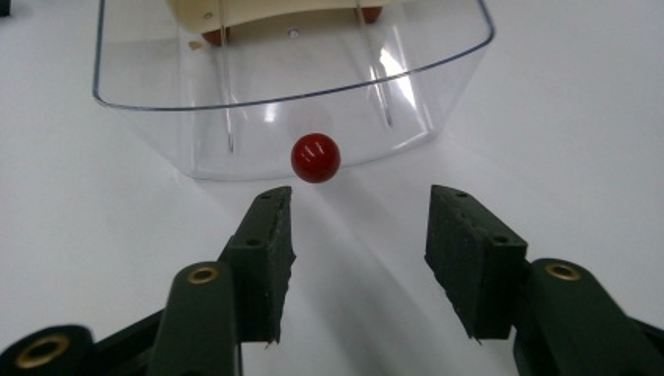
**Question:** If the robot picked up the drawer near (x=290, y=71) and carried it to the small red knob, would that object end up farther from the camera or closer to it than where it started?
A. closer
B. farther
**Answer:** A

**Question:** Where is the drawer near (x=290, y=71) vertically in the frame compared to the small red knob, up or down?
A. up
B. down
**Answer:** A

